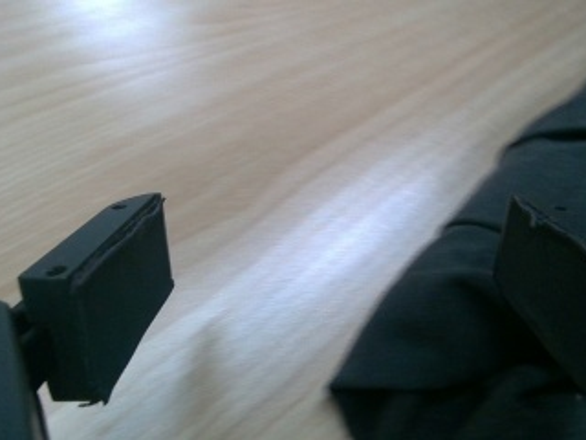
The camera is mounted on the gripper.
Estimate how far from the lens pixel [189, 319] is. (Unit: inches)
5.4 inches, roughly.

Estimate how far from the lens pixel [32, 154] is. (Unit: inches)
6.6 inches, roughly.

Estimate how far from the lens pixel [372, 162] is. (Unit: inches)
6.9 inches, roughly.

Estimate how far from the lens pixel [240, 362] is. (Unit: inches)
5.1 inches, roughly.

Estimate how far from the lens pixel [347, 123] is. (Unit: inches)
7.3 inches, roughly.

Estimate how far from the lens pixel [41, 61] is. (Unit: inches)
7.7 inches, roughly.

